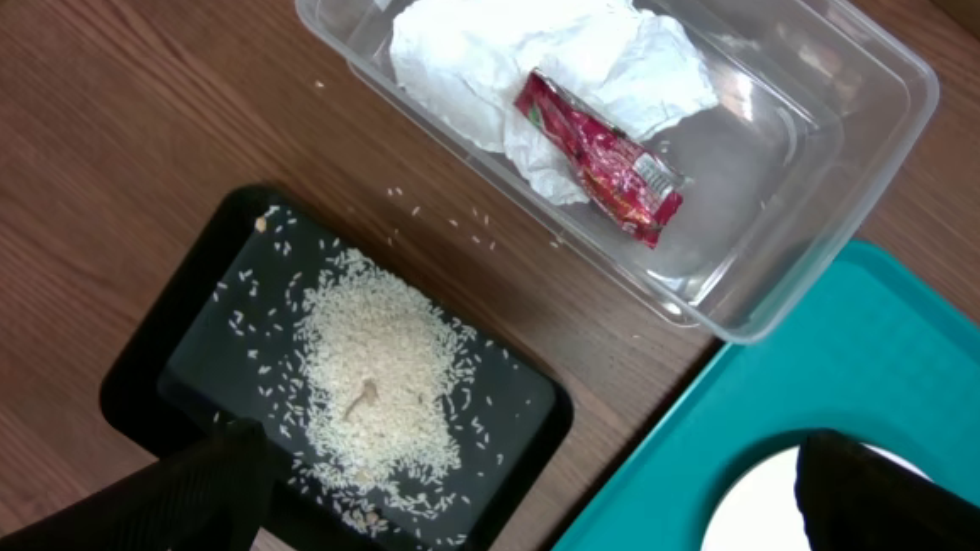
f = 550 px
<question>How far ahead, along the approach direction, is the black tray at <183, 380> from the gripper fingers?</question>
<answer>9.5 inches.</answer>
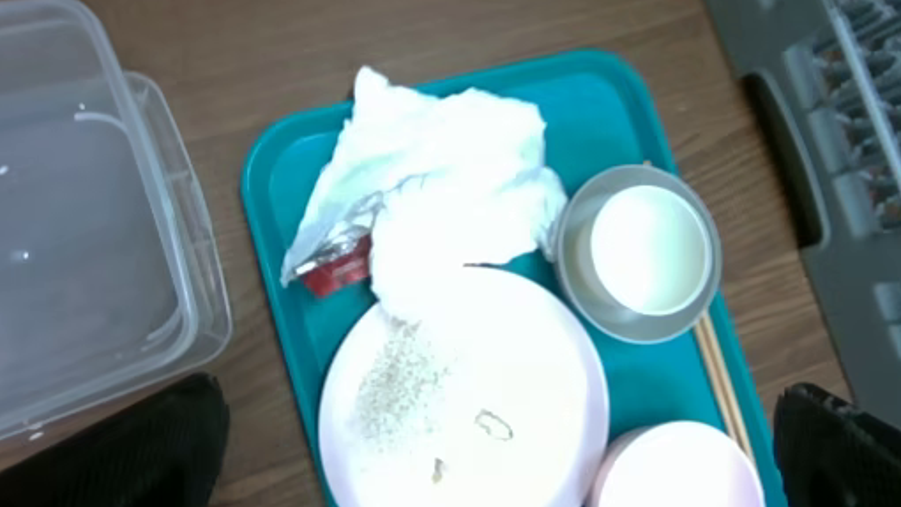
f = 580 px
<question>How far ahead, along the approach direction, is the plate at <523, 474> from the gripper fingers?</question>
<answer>7.5 inches.</answer>
